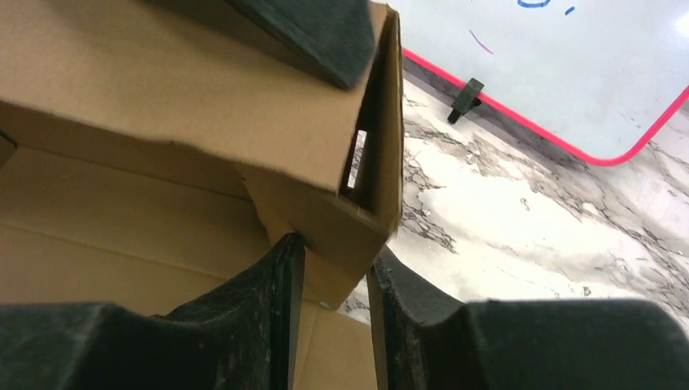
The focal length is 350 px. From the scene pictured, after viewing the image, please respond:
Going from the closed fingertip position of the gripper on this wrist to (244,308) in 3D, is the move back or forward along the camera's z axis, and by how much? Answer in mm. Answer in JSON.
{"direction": "back", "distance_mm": 76}

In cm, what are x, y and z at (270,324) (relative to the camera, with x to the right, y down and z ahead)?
(-1.9, 3.1, 8.6)

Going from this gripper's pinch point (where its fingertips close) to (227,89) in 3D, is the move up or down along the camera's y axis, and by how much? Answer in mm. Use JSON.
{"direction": "up", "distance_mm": 44}

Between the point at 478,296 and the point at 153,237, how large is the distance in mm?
230

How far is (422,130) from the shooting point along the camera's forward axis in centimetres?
32.3

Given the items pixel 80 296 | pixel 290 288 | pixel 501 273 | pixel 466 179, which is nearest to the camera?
pixel 290 288

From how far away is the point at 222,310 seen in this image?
0.071 meters

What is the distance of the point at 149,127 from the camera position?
0.076m

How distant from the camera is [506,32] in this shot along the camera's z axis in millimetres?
298

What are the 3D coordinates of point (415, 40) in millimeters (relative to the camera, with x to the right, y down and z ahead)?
(64, -146, 328)

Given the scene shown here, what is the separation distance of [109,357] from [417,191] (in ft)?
0.879

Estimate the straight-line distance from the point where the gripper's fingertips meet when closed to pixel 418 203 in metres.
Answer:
0.149

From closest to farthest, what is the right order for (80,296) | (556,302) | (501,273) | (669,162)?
1. (556,302)
2. (80,296)
3. (501,273)
4. (669,162)

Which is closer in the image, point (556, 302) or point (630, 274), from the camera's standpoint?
point (556, 302)

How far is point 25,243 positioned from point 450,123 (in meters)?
0.338

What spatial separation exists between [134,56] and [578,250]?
316mm

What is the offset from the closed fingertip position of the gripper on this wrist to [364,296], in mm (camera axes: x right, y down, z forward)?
(17, 49, 92)

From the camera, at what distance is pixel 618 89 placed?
0.274 m

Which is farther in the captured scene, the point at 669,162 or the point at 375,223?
the point at 669,162

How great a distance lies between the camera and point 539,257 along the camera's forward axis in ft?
0.893

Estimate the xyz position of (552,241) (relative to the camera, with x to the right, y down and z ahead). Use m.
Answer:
(0.165, 0.036, 0.281)

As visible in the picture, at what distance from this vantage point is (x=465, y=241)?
272 millimetres

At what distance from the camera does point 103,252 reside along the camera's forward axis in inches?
9.04

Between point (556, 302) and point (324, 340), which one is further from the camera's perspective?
point (324, 340)

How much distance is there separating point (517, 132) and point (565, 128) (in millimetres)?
49

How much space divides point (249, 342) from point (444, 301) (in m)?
0.042

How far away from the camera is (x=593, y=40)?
0.276 meters
